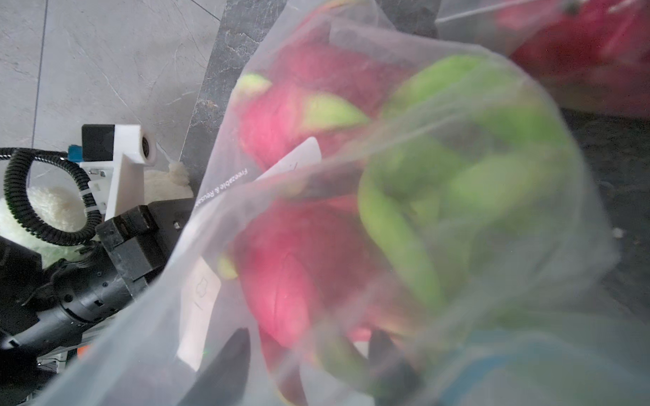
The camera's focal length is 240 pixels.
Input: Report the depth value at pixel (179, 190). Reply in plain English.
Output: I'd estimate 0.35 m.
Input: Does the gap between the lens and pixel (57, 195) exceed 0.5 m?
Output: nope
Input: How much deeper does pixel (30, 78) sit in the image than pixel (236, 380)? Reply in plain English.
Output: Around 0.23 m, I think.
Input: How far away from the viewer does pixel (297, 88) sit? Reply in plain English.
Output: About 0.14 m.
